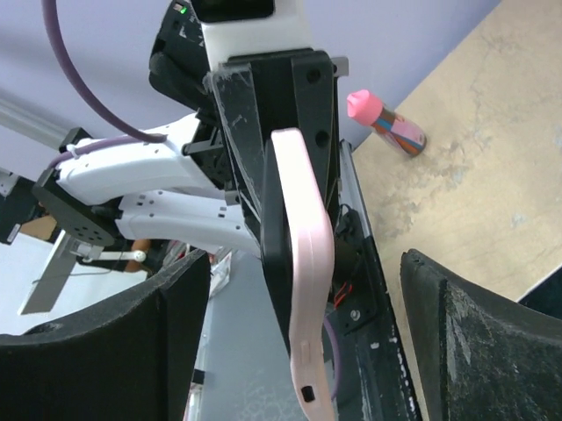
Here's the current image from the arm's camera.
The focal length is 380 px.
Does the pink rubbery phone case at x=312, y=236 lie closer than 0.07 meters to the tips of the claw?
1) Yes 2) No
1
